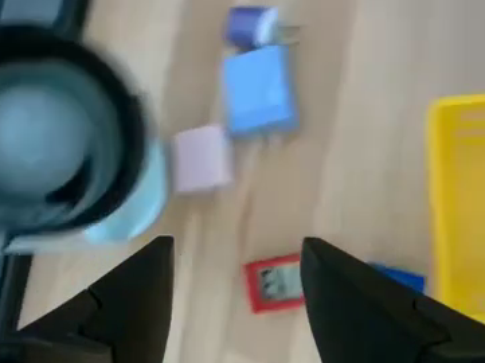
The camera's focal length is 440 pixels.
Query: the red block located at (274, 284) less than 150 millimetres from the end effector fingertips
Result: no
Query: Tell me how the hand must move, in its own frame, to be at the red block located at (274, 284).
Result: 42 millimetres to the right, 110 millimetres down and 153 millimetres forward
